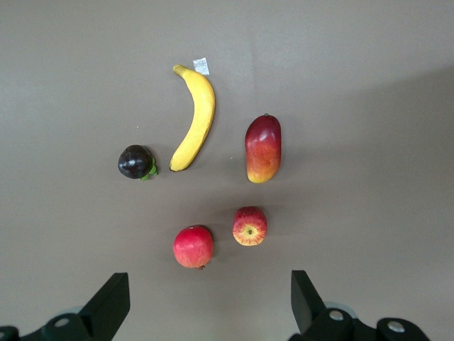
Operator: Give me the position of the apple, taking the gripper's closed fingertip point as the reference, in centimetres along the camera axes (x right, y up, z backward).
Robot: (4.9, -3.2, -32.8)
Operator: Please determine the vector pointing from the gripper's fingertips to the banana, with components in centimetres along the camera axes (x right, y up, z backward).
Robot: (-4.9, 15.9, -31.2)
